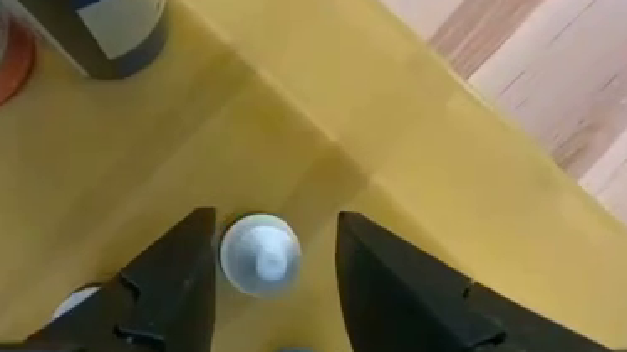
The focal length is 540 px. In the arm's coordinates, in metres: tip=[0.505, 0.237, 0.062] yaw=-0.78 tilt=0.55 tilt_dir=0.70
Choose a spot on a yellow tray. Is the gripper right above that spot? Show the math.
Yellow tray: pixel (433, 104)
Going straight down, the gripper lands at: (287, 238)
Gap right in the image ≈ 0.049 m
Gap up in the image ≈ 0.039 m
Image right, in the arm's axes = (cos(yaw), sin(yaw)) = (cos(-0.78), sin(-0.78)) = (0.711, -0.703)
Image up, in the arm's axes = (-sin(yaw), cos(yaw)) = (0.703, 0.711)
Move = gap right × image right + gap up × image up = 0.049 × (0.711, -0.703) + 0.039 × (0.703, 0.711) = (0.062, -0.007) m
New position = tip + move = (0.505, 0.237) + (0.062, -0.007) = (0.567, 0.230) m
Length of the move = √(0.062² + (-0.007)²) = 0.062 m
Lined up (within 0.02 m)? 0.062 ≥ 0.02, so no
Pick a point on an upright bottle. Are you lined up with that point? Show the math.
Upright bottle: pixel (260, 253)
Going straight down, the gripper lands at: (287, 238)
Gap right in the image ≈ -0.006 m
Gap up in the image ≈ -0.004 m
Image right, in the arm's axes = (cos(yaw), sin(yaw)) = (cos(-0.78), sin(-0.78)) = (0.711, -0.703)
Image up, in the arm's axes = (-sin(yaw), cos(yaw)) = (0.703, 0.711)
Move = gap right × image right + gap up × image up = -0.006 × (0.711, -0.703) + (-0.004) × (0.703, 0.711) = (-0.007, 0.001) m
New position = tip + move = (0.505, 0.237) + (-0.007, 0.001) = (0.498, 0.238) m
Length of the move = √((-0.007)² + 0.001²) = 0.007 m
Lined up (within 0.02 m)? 0.007 < 0.02, so yes
